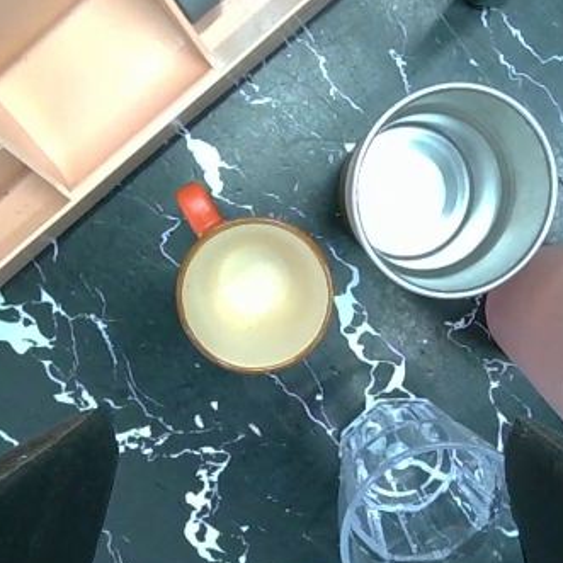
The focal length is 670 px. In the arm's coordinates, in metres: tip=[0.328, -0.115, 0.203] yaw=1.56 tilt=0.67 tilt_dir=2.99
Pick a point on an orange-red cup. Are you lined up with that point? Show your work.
Orange-red cup: at (252, 288)
Going straight down, the gripper lands at: (274, 322)
Offset right in the image ≈ -0.009 m
Offset up in the image ≈ 0.014 m
Image right, in the arm's axes = (cos(yaw), sin(yaw)) = (cos(1.56), sin(1.56)) = (0.011, 1.000)
Image up, in the arm's axes = (-sin(yaw), cos(yaw)) = (-1.000, 0.011)
Move = offset right × image right + offset up × image up = -0.009 × (0.011, 1.000) + 0.014 × (-1.000, 0.011) = (-0.014, -0.009) m
New position = tip + move = (0.328, -0.115) + (-0.014, -0.009) = (0.314, -0.124) m
Length of the move = √((-0.014)² + (-0.009)²) = 0.017 m
Lined up (within 0.02 m)? 0.017 < 0.02, so yes
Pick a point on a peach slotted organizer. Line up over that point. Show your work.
Peach slotted organizer: at (11, 109)
Going straight down, the gripper lands at: (274, 322)
Offset right in the image ≈ -0.108 m
Offset up in the image ≈ 0.087 m
Image right, in the arm's axes = (cos(yaw), sin(yaw)) = (cos(1.56), sin(1.56)) = (0.011, 1.000)
Image up, in the arm's axes = (-sin(yaw), cos(yaw)) = (-1.000, 0.011)
Move = offset right × image right + offset up × image up = -0.108 × (0.011, 1.000) + 0.087 × (-1.000, 0.011) = (-0.088, -0.107) m
New position = tip + move = (0.328, -0.115) + (-0.088, -0.107) = (0.240, -0.222) m
Length of the move = √((-0.088)² + (-0.107)²) = 0.139 m
Lined up already (within 0.02 m)? 0.139 ≥ 0.02, so no
